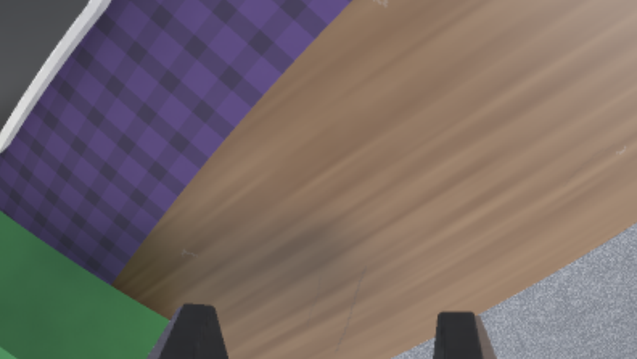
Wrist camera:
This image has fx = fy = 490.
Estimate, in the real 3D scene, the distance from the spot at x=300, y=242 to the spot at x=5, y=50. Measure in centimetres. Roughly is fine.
It's about 9 centimetres.
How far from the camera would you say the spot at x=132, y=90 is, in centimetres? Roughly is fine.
Roughly 11 centimetres from the viewpoint.
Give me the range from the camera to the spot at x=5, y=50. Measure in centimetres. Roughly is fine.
About 10 centimetres.
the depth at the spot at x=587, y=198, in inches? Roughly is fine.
The camera is 4 inches from the spot at x=587, y=198.
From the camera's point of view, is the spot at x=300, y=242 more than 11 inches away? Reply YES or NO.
NO.
